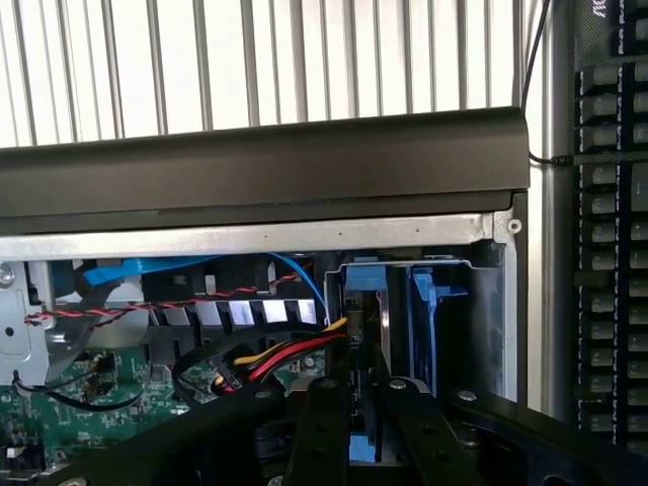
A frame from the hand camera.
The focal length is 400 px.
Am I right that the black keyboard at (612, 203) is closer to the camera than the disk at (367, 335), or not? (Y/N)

N

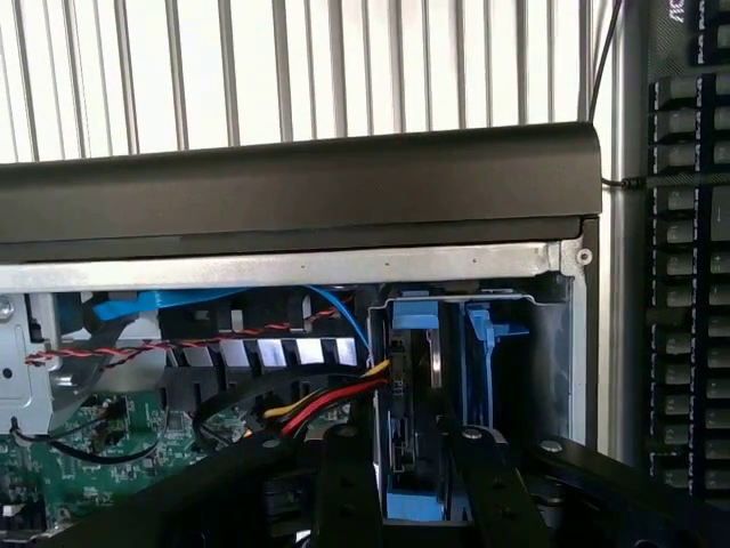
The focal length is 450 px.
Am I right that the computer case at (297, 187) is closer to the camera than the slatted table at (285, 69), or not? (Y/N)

Y

